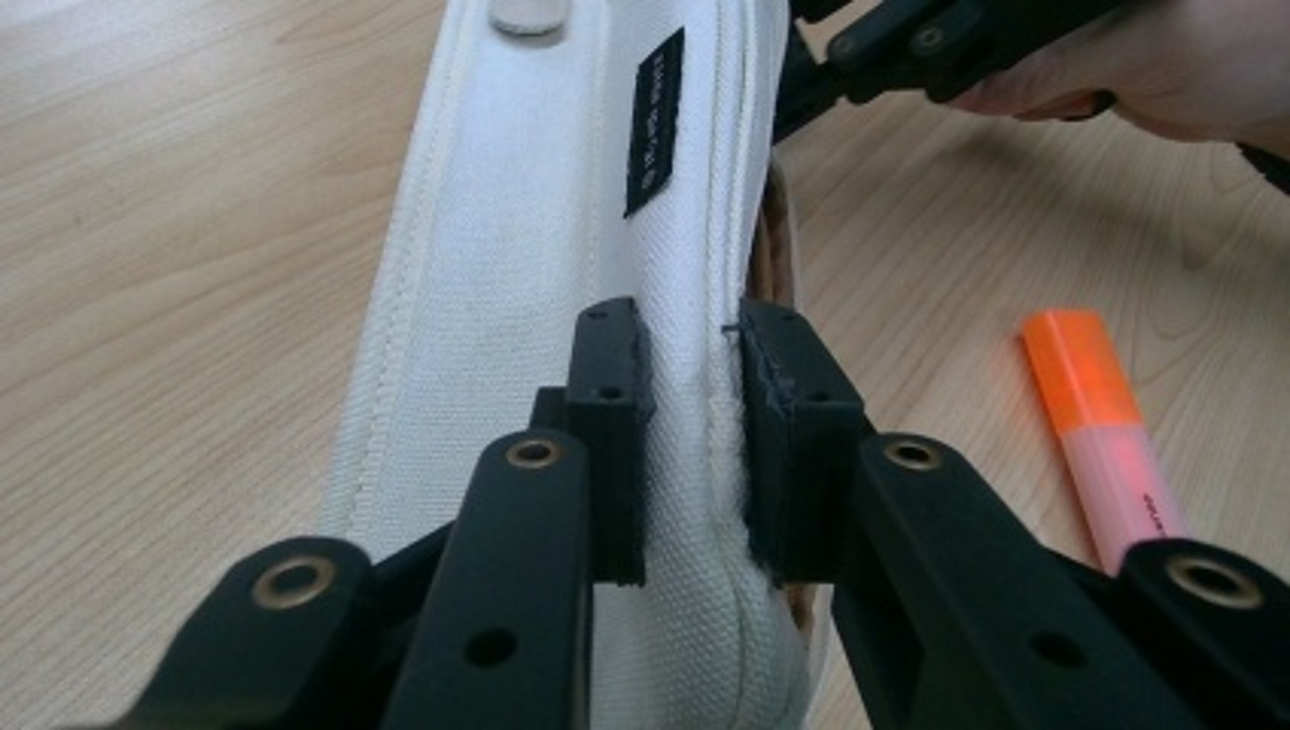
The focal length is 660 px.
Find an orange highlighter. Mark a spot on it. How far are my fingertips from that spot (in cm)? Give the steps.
Where the fingertips would meet: pixel (704, 377), depth: about 11.2 cm
Orange highlighter: pixel (1130, 509), depth: about 18.3 cm
Ahead = object depth - fingertip depth = 18.3 - 11.2 = 7.1 cm
Right of the fingertips: about 12.6 cm
Down from the fingertips: about 3.8 cm
Total distance = sqrt(ahead^2 + right^2 + down^2) = sqrt(7.1^2 + 12.6^2 + 3.8^2) = 15.0 cm
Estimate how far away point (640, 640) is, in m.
0.097
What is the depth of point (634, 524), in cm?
8.8
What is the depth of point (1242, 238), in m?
0.271
